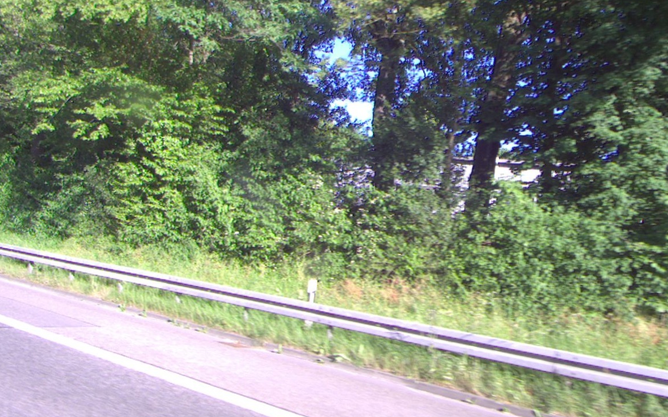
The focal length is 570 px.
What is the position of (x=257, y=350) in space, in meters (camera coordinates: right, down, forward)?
(-1.28, 2.30, 9.50)

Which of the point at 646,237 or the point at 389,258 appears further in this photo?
the point at 389,258

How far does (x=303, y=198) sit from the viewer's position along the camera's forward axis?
15.0 meters

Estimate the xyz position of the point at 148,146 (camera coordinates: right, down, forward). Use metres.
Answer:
(-5.51, -1.74, 17.88)

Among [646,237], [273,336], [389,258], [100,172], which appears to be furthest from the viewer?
[100,172]

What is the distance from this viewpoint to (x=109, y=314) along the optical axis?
11229 millimetres

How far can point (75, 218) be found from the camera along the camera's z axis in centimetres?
2030

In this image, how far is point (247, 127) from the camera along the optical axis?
17.3 meters

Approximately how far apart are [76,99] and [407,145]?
34.2 feet

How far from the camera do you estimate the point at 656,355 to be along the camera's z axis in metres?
8.52

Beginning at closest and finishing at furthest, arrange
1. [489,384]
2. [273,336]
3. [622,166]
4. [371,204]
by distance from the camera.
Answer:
1. [489,384]
2. [273,336]
3. [622,166]
4. [371,204]

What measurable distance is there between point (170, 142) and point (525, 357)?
13.3m

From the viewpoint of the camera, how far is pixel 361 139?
1449 cm

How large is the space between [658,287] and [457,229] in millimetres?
4332

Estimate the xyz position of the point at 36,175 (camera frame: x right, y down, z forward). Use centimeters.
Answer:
(-1163, -117, 2375)

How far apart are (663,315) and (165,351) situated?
858 cm

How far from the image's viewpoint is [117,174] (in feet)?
62.0

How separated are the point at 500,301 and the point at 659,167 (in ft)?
13.2

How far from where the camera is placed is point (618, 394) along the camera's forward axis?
21.4ft

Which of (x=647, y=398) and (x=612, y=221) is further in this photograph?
(x=612, y=221)

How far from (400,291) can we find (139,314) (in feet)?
18.3

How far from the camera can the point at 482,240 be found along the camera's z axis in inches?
470
